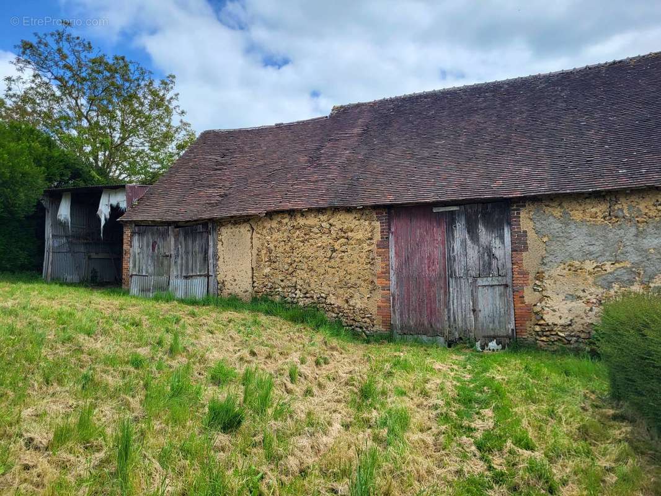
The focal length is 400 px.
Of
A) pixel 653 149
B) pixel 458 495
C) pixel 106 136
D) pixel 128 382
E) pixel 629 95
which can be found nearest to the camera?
pixel 458 495

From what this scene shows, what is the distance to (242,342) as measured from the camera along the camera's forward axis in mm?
7004

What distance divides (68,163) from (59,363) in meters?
16.0

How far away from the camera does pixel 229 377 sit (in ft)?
17.1

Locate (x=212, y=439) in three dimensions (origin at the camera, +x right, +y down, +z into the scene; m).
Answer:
(-1.09, 1.77, 3.71)

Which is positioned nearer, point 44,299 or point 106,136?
point 44,299

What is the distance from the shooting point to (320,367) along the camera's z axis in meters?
6.32

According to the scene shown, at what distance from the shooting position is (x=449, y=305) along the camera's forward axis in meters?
8.91

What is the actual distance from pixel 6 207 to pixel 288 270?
10820mm

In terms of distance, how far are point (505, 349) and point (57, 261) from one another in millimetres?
14301

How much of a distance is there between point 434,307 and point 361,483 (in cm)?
623

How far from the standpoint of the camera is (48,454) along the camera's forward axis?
3232mm

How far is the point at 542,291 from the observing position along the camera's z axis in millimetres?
8297

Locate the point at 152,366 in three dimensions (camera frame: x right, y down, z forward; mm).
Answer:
(-2287, 1524, 5172)

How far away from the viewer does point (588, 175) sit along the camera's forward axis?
8.23 meters

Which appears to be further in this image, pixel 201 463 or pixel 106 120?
pixel 106 120

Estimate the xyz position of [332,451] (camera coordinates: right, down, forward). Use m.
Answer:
(0.01, 1.87, 3.71)

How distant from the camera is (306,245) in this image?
397 inches

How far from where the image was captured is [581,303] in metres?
8.05

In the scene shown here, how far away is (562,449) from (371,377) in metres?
2.42

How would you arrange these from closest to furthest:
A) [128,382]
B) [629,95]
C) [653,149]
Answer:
1. [128,382]
2. [653,149]
3. [629,95]

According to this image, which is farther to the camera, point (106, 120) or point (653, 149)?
point (106, 120)

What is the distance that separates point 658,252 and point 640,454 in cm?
543
